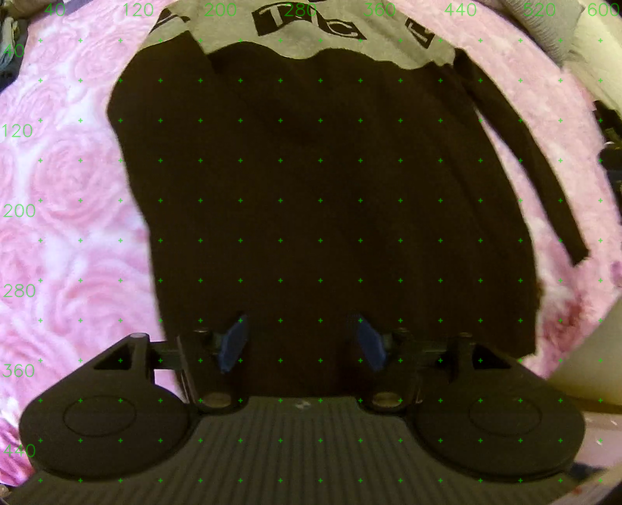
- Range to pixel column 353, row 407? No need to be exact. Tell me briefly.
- It's roughly 59 mm from the lens.
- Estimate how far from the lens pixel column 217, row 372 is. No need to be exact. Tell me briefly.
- 73 mm, roughly.
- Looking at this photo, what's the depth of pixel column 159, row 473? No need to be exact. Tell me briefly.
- Roughly 35 mm from the viewpoint.
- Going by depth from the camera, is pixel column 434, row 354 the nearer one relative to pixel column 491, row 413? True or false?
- False.
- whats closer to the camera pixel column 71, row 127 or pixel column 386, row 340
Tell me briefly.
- I'd say pixel column 386, row 340.
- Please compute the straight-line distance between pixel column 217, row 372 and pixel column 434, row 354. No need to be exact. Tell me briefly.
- About 68 mm, straight-line.
